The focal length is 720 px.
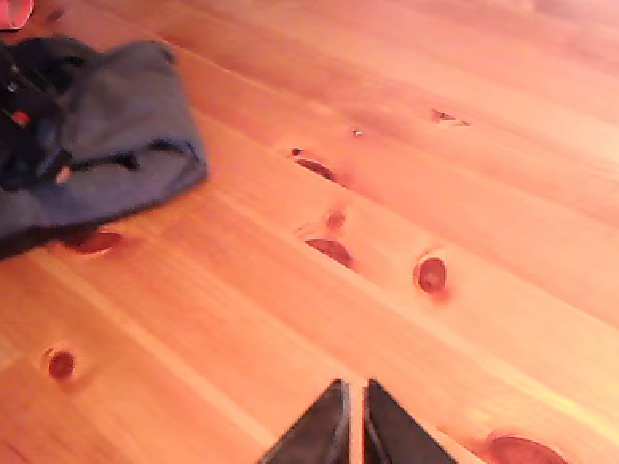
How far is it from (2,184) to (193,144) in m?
0.109

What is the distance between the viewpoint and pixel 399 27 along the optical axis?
55.7cm

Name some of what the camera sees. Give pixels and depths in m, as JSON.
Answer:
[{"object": "underwear", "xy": [126, 144], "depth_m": 0.429}]

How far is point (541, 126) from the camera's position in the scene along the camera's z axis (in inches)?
17.70

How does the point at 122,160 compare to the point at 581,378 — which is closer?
the point at 581,378

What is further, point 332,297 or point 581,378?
point 332,297

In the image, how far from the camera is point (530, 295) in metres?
0.354

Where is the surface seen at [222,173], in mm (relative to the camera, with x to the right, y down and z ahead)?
(-54, -37, 456)

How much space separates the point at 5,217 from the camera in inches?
15.84

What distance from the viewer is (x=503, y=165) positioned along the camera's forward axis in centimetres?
42.8

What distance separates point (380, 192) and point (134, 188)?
0.143 metres

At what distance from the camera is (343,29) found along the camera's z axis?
565 mm

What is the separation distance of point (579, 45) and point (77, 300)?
14.76 inches

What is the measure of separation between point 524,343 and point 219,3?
41.5cm

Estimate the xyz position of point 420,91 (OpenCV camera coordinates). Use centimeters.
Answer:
(7.6, -9.6, 49.3)

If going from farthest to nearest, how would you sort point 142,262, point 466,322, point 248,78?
point 248,78, point 142,262, point 466,322

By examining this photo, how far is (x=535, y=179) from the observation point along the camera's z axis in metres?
0.415

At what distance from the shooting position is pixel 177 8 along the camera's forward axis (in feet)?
2.041
